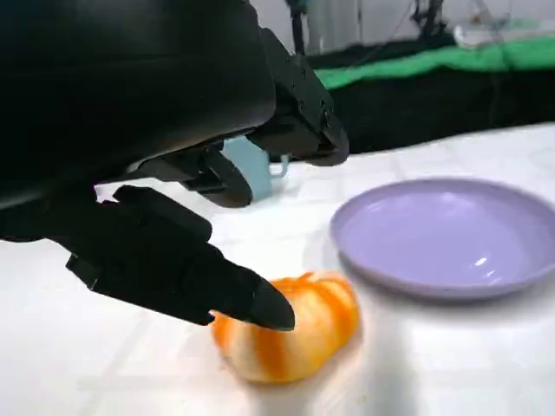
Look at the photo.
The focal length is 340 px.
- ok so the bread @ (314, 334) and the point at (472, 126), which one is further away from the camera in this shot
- The point at (472, 126).
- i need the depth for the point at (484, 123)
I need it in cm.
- 77.0cm.
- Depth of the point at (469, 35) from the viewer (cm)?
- 102.3cm.
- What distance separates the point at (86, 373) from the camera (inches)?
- 10.1in.
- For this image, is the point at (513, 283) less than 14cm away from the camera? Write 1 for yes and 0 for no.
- 0
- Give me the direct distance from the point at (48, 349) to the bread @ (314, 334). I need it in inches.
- 9.3in.
